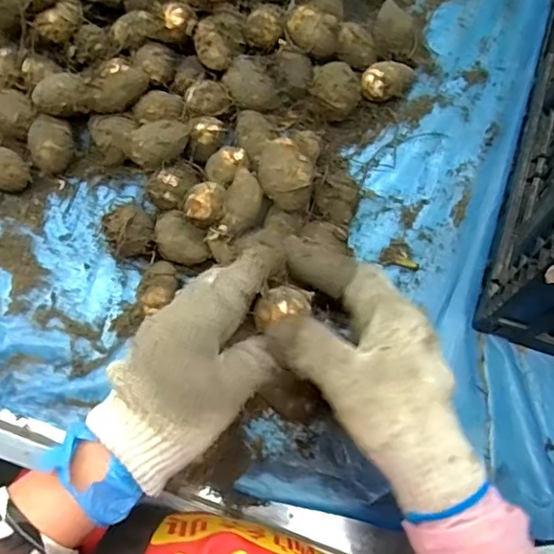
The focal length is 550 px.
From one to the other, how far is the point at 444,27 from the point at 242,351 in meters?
0.405

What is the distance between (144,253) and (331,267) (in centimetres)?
19.7

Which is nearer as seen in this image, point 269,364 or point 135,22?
point 269,364

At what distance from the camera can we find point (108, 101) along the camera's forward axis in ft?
1.555

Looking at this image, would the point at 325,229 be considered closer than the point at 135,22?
Yes

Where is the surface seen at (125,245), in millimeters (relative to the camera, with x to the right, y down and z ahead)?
(-124, -25, 451)

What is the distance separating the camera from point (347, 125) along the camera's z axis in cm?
50.8

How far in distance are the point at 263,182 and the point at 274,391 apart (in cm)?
16.6

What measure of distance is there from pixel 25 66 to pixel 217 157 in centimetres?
19.9

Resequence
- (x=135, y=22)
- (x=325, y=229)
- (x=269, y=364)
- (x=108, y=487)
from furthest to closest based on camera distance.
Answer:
(x=135, y=22) > (x=325, y=229) > (x=269, y=364) > (x=108, y=487)

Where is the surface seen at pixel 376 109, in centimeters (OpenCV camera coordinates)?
(9.3, -15.7, 51.4)

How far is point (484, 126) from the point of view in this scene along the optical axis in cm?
51.7

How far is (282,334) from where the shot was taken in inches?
11.82

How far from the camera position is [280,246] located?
33.4cm

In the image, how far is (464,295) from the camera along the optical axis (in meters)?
0.463

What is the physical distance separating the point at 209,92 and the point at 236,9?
0.098 meters

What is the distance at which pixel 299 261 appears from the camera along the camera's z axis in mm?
333

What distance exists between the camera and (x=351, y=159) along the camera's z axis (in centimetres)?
50.8

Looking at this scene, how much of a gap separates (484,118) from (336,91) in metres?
0.151

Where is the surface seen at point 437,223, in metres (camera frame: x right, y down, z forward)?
(0.145, -0.048, 0.497)

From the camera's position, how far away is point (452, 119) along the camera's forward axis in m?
0.522

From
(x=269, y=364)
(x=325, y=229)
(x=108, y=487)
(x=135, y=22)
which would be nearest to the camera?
(x=108, y=487)

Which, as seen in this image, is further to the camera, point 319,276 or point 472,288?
point 472,288
